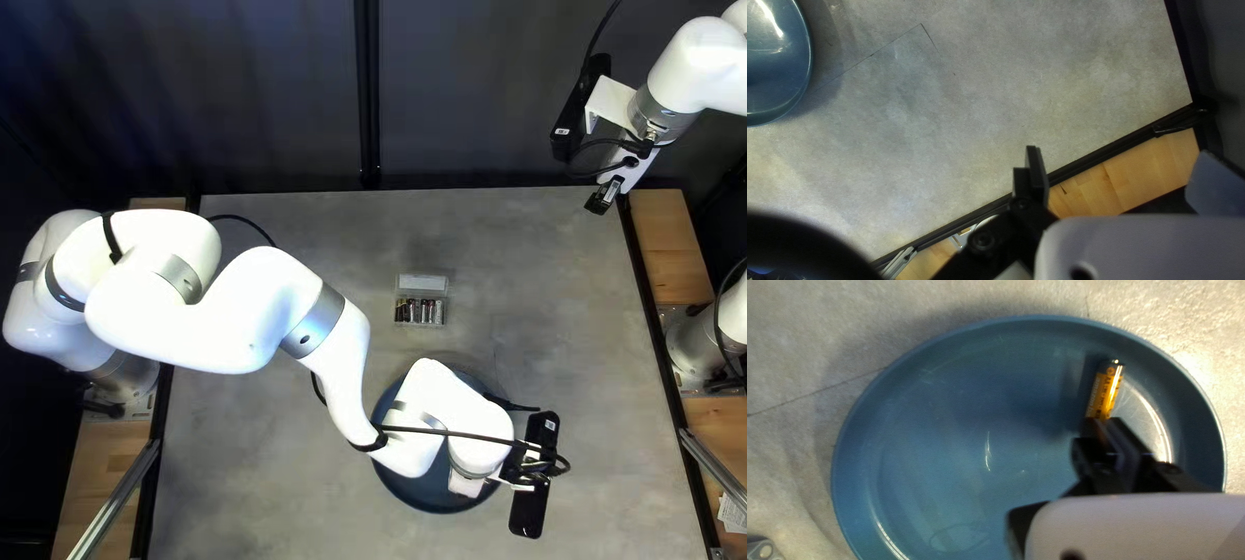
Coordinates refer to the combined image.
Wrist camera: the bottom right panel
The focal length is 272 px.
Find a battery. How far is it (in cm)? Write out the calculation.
Location: (1107, 387)
Opposite edges: (1092, 385), (1117, 392)
Apparent size = sqrt((1117 - 1092)**2 + (392 - 385)**2) = 26 px
Physical size ~ 1.4 cm
Distance = focal length * physical size / apparent size = 272 * 1.4 / 26 = 14.6 cm
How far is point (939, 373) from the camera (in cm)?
16.4
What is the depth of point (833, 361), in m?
0.162
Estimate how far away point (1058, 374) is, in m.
0.161
